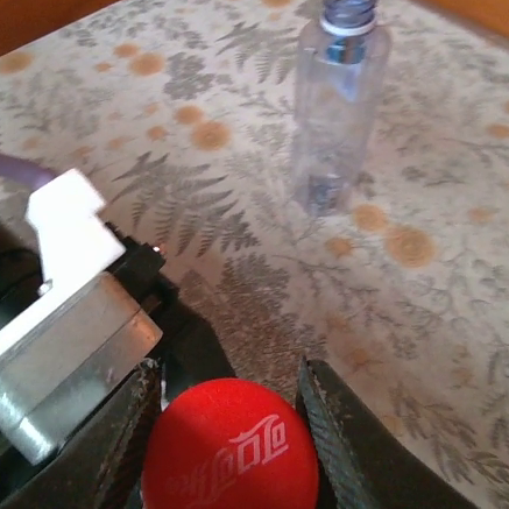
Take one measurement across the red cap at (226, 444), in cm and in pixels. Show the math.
Real size ~ 2.8 cm
Edges: (148, 444), (312, 444)
Size in pixels = 312 - 148 = 164 px
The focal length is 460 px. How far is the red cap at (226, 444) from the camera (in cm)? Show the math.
Distance = focal length * real size / size in pixels = 460 * 2.8 / 164 = 7.9 cm
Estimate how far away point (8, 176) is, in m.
0.129
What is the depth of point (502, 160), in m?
0.405
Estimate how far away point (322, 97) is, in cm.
28.9
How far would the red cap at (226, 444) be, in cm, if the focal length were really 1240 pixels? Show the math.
Distance = focal length * real size / size in pixels = 1240 * 2.8 / 164 = 21.2 cm
